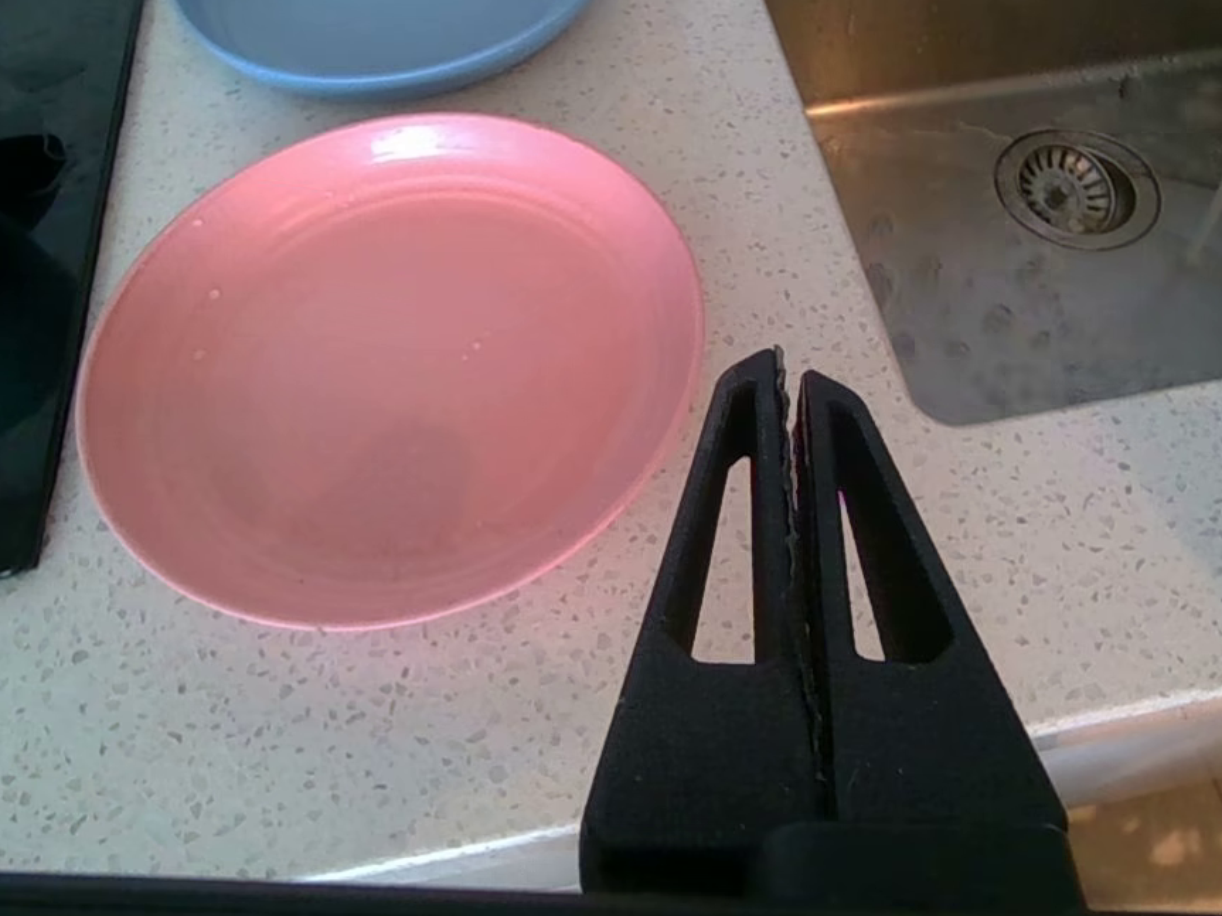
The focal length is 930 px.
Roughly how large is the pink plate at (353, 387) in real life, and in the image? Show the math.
Physical span ~ 19.7 cm
Edges: (95, 491), (689, 253)
Apparent span = sqrt((689 - 95)**2 + (491 - 253)**2) = 640 px
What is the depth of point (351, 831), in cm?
24.7
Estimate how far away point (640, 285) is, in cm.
32.1
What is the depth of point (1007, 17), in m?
0.676
